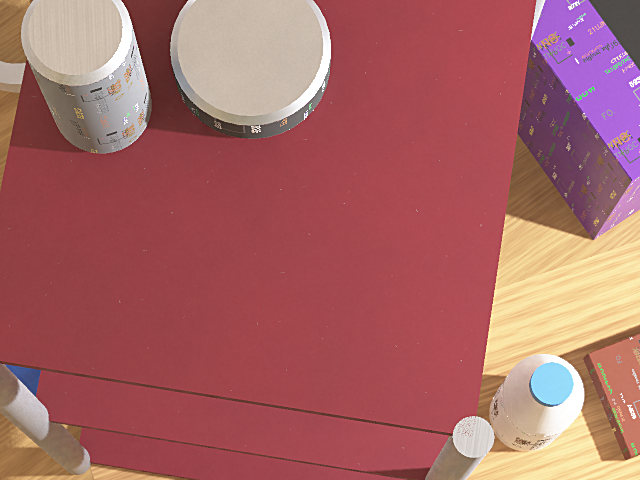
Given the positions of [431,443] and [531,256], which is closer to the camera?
[431,443]

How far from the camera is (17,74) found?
1611 millimetres

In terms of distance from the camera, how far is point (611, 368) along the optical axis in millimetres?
1559

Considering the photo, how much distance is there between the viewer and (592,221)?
1576 mm

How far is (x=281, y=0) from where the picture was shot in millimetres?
1065

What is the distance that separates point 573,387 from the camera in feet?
4.729

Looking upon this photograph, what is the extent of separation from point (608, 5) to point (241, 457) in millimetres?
1081

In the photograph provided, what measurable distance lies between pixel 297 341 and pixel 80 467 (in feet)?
1.688

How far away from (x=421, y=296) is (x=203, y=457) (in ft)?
1.743

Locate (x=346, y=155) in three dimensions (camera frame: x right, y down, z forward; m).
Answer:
(0.014, -0.045, 1.083)

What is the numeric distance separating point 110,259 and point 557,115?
0.519m

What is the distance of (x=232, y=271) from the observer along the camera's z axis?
1.069 meters

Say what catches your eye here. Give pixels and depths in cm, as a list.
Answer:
- can (88, 71): 95.3 cm

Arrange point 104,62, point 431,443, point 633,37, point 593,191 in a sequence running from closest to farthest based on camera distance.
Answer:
point 104,62
point 431,443
point 593,191
point 633,37

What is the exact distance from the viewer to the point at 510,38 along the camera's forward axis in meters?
1.098

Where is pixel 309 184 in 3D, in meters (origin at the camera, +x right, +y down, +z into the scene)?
(-0.006, -0.030, 1.080)

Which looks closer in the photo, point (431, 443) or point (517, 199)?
point (431, 443)

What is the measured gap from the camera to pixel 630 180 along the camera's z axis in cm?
141.9
